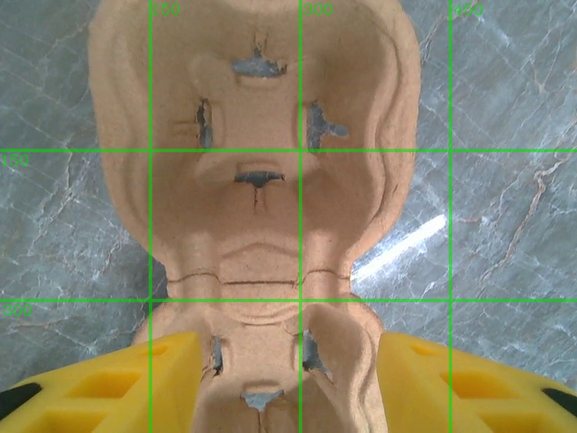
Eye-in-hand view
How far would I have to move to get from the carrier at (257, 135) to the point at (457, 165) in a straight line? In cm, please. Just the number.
9.8

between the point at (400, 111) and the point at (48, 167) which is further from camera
point at (48, 167)

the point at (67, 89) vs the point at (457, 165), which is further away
point at (457, 165)

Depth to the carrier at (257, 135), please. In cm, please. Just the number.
15.6

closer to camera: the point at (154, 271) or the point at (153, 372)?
point at (153, 372)

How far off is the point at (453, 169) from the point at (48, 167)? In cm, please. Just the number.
18.8

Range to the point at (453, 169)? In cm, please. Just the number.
17.3

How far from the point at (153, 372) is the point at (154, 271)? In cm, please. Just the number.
10.8

